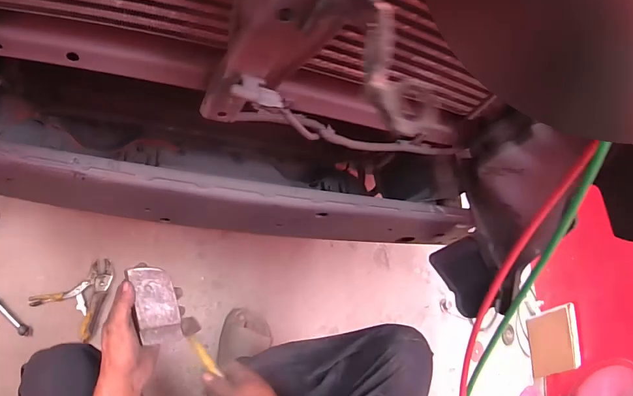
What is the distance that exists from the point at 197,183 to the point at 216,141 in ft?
0.941

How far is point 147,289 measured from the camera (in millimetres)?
468

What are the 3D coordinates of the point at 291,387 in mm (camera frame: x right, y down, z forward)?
(-31, 334, 648)

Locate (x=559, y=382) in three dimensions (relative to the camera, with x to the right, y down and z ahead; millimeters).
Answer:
(1062, 801, 1337)

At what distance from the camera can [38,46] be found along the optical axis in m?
0.304

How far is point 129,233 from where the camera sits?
36.43 inches

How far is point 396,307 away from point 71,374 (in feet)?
3.265

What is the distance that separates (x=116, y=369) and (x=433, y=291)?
111.0 centimetres

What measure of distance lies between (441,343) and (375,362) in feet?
2.422

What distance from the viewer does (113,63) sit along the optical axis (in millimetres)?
342

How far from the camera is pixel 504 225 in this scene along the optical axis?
560 mm

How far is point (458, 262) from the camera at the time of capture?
673 millimetres

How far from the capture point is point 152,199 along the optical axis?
43.3 cm

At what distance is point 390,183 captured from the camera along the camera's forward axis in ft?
2.377

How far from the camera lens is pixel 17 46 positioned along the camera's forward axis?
0.295m

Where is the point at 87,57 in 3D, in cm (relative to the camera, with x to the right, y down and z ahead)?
(-22.5, -13.8, 33.2)
